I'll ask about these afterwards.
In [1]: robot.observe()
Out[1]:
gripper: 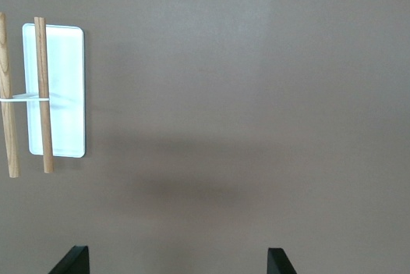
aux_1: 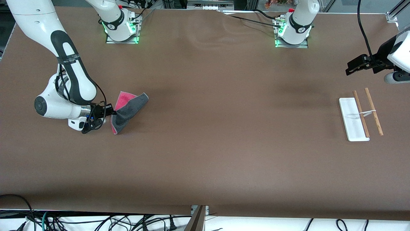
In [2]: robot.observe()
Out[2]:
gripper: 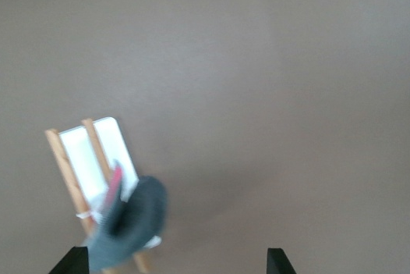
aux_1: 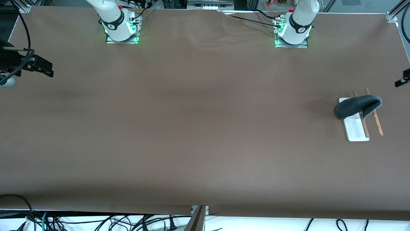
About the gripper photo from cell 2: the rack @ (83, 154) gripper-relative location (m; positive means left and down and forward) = [+0.186, -0.005, +0.349]
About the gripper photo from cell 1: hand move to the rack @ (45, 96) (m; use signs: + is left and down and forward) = [+0.228, -0.100, +0.309]
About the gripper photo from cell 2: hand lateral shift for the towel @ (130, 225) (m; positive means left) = +0.072
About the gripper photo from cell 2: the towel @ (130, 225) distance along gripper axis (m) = 0.195
